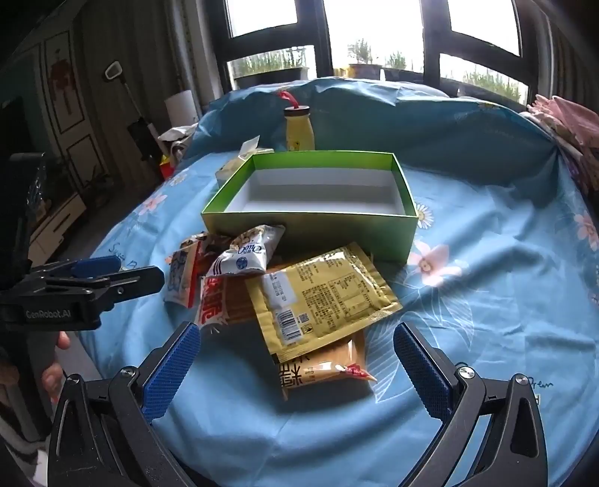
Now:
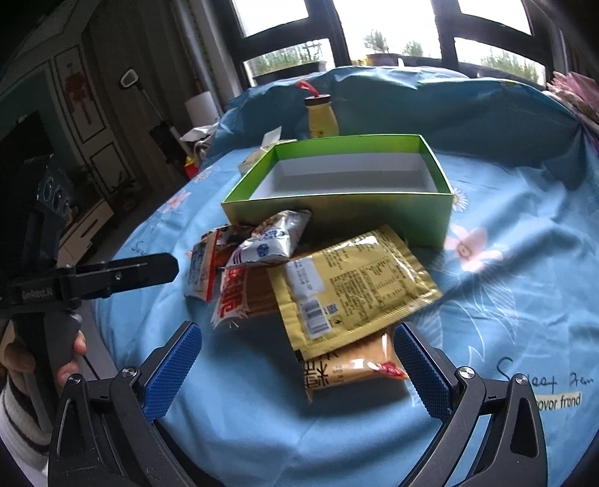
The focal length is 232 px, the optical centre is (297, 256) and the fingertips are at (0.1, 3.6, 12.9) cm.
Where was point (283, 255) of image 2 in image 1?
[261, 269]
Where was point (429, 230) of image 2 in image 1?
[394, 247]
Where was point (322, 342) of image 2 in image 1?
[295, 347]
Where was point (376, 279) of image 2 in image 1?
[343, 292]
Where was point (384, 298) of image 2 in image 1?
[350, 309]
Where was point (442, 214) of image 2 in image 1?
[407, 233]
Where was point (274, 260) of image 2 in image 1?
[252, 273]
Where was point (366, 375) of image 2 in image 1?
[334, 375]
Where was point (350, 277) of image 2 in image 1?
[320, 290]
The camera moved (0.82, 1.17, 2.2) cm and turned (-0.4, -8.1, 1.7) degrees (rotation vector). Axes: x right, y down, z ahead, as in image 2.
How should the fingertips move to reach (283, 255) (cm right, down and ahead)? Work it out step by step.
Match in image 1: (261, 269)
Lens distortion: small
With the camera's turn undone = (261, 269) rotated by (0.4, 8.1, -1.7) degrees = (294, 268)
Shift in y = 268 - 255 = 13 px
Pixels from centre = 268 - 256 = 12 px
Depth = (focal length * move down - pixels from centre * move ahead) / shift = (232 * 1.17 - 12 * 2.2) / 13 = (271.44 - 26.4) / 13 = 245.04 / 13 = 18.8 cm
Right of the camera = (x - centre x) * depth / focal length = (283 - 297) * 18.8 / 232 = -1.1 cm
Down from the camera = (y - centre y) * depth / focal length = (255 - 256) * 18.8 / 232 = -0.1 cm
From the fingertips = (right, down, depth) - fingertips = (-1.1, -0.1, 18.8) - (0.1, 3.6, 12.9) = (-1.2, -3.7, 5.9) cm
Between the fingers? no
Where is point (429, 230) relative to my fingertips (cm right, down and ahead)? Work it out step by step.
Match in image 1: (394, 247)
Lens distortion: too large to triangulate
Estimated depth: about 22.0 cm
Right of the camera: about 14.3 cm
Down from the camera: about -2.8 cm
From the fingertips = (right, down, depth) - fingertips = (14.3, -2.8, 22.0) - (0.1, 3.6, 12.9) = (14.2, -6.4, 9.1) cm
Between the fingers? no
